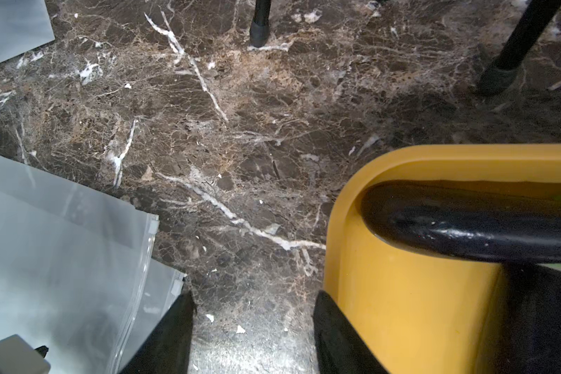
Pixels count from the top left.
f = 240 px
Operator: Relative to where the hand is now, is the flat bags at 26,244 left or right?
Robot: left
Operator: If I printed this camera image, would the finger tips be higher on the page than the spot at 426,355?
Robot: yes
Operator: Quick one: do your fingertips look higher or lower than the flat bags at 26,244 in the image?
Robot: lower
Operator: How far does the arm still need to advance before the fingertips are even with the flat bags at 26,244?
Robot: approx. 5.2 in
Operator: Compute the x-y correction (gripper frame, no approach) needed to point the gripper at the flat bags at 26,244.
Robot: 9.7 in to the left and 3.8 in down
